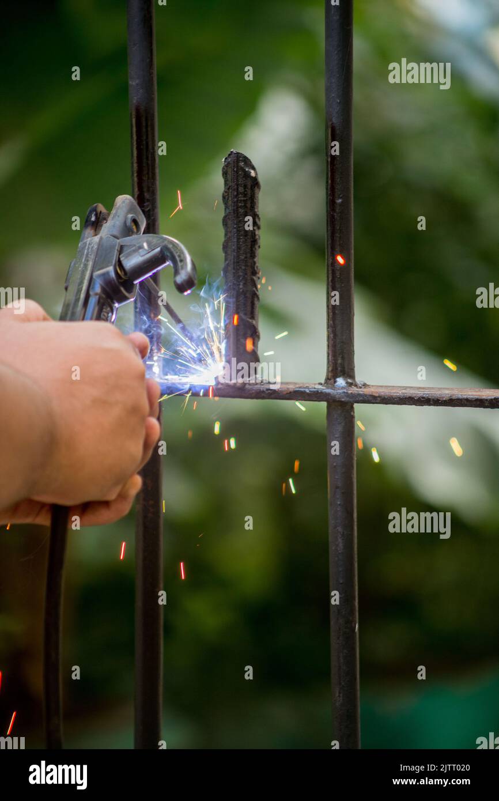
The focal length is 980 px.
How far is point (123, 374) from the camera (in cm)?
44.7
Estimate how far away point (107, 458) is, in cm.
44.5
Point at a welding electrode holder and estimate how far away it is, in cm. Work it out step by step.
Position in the image: (99, 299)
Opposite edges: (47, 747), (127, 195)
Size in pixels = √((127 − 47)² + (747 − 195)²) = 558 px
Physical size ≈ 27.0 cm
Depth = focal length × physical size ÷ size in pixels = 980 × 27.0 ÷ 558 = 47.4 cm
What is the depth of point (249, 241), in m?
0.599
